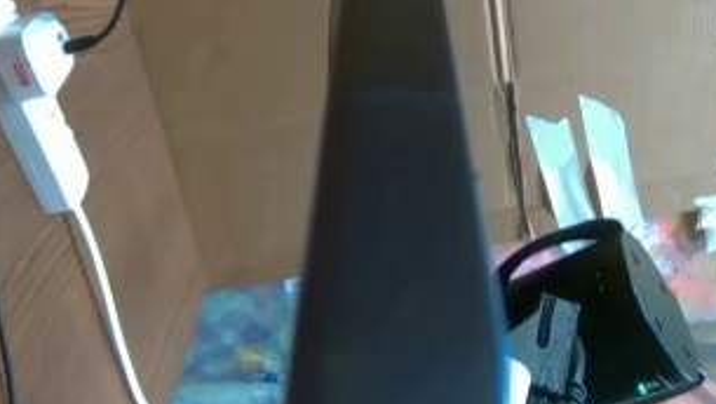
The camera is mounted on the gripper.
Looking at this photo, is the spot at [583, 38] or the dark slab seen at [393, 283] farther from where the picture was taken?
spot at [583, 38]
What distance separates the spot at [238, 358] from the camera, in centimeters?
108.1
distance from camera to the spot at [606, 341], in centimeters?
24.9
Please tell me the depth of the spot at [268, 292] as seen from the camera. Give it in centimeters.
104.8
